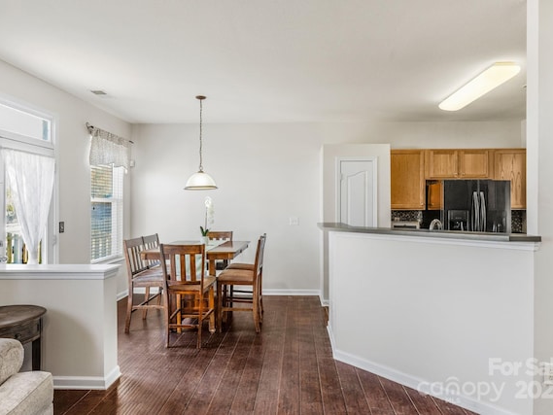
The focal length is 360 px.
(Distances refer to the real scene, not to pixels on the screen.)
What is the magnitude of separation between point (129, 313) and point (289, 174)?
9.16 ft

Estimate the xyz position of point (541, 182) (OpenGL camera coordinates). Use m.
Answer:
(1.46, 0.14, -2.00)

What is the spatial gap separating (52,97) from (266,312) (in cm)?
330

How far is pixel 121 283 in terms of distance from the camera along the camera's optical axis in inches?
202

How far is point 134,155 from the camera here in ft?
17.9

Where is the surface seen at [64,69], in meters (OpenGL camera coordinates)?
(-1.88, 1.22, -3.24)

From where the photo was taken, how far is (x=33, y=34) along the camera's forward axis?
2575mm

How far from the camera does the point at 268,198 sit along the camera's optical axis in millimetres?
5360

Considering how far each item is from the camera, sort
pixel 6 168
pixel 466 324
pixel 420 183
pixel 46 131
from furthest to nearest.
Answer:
pixel 420 183 → pixel 46 131 → pixel 6 168 → pixel 466 324

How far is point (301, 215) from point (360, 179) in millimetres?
1016

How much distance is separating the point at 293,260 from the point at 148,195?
7.80 ft

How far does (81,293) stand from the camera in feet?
8.41

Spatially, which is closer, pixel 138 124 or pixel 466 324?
pixel 466 324

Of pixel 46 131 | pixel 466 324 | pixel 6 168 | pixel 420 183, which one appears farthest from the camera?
pixel 420 183

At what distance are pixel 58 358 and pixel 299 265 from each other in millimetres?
3345

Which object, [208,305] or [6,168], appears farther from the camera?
[208,305]

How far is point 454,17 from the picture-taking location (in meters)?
2.36

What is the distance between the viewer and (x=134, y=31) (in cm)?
254

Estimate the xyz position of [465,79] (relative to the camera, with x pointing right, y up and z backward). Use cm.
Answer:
(182, 124, -351)

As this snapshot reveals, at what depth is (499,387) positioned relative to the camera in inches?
85.3

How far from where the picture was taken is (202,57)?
3.01m

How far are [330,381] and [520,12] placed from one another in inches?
109

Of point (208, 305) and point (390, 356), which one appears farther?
point (208, 305)
